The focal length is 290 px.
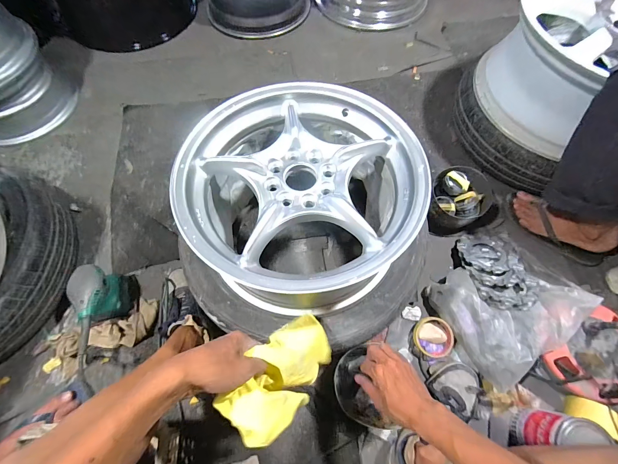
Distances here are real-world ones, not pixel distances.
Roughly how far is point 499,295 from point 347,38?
100.3cm

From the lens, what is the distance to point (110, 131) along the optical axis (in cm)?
94.7

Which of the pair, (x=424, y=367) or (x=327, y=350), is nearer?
(x=327, y=350)

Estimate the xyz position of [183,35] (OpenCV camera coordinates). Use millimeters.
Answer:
(-496, -777, 1151)

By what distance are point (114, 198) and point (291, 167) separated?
25.11 inches

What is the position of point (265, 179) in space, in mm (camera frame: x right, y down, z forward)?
(-74, -89, 492)

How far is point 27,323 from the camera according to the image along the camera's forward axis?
2.103 ft

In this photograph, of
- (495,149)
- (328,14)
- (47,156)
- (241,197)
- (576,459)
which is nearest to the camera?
(576,459)

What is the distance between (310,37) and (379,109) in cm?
73.9

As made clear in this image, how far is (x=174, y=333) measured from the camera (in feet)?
1.911

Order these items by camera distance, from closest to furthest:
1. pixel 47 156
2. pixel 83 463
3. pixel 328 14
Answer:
1. pixel 83 463
2. pixel 47 156
3. pixel 328 14

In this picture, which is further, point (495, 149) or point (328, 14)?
point (328, 14)

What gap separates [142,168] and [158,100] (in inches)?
11.24

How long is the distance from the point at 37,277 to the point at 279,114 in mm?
636

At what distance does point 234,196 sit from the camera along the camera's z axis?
64.2 centimetres

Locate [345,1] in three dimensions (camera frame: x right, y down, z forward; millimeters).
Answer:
(146, -918, 1159)

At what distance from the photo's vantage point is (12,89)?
883 millimetres

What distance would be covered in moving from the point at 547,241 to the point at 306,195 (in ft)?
2.258

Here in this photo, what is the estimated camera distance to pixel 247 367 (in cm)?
34.0

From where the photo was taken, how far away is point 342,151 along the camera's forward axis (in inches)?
19.56

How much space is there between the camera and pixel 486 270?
2.287ft

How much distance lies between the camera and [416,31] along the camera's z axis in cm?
108.9

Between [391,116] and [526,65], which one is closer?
[391,116]
